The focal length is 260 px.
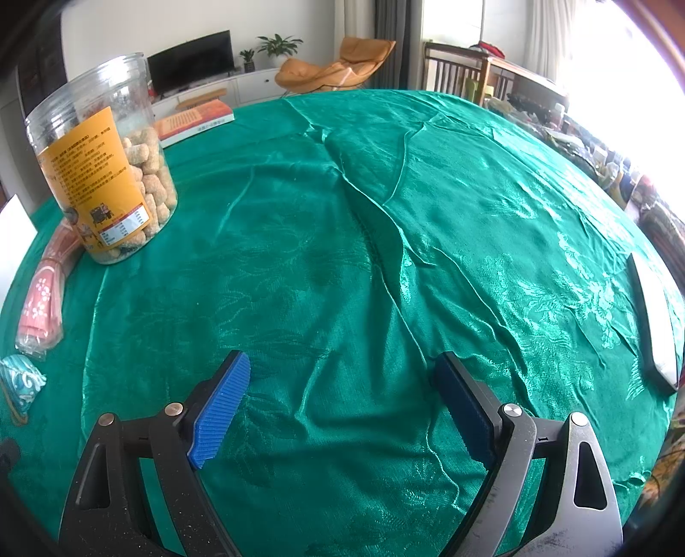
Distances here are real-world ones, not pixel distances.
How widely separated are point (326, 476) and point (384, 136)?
0.924 ft

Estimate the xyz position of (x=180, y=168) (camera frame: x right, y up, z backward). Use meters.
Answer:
(-0.164, 0.119, -0.219)

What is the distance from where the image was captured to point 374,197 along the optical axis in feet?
0.55

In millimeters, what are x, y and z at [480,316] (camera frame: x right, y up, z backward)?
(66, -15, -111)

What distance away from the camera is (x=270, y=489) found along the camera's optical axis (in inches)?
2.75

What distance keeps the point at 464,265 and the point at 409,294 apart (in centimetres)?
4.0

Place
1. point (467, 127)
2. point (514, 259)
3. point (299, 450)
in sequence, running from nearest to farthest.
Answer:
point (299, 450) < point (514, 259) < point (467, 127)

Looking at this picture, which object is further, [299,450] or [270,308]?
[270,308]

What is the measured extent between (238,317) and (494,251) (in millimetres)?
145

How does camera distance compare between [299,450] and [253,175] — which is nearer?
[299,450]

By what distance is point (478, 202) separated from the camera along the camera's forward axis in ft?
0.56

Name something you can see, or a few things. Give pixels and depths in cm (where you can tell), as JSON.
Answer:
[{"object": "orange book", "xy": [192, 120], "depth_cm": 29.4}, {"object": "pouch", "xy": [21, 381]}, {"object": "orange label", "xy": [102, 171]}, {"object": "pink pack", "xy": [43, 291]}]

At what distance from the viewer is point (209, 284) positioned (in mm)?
127

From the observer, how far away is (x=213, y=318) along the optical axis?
11.4 cm

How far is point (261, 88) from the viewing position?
204.1 centimetres

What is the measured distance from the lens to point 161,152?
0.15 meters

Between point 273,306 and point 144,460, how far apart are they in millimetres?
97

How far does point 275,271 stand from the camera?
131mm
